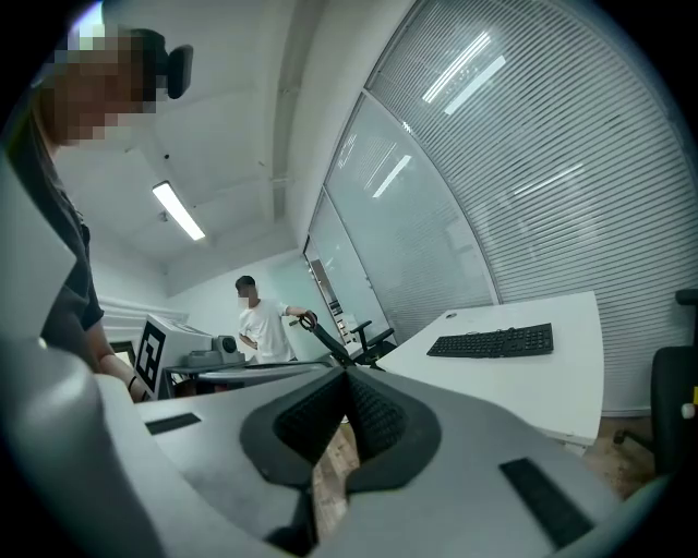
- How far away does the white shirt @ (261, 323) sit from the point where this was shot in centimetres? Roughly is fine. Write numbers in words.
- One hundred thirty-six centimetres.
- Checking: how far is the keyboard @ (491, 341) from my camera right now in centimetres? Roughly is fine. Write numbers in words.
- Forty-two centimetres.
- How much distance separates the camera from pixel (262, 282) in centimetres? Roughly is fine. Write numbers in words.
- Two hundred ninety-three centimetres.
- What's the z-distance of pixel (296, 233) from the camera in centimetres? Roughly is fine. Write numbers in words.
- Three hundred sixteen centimetres.
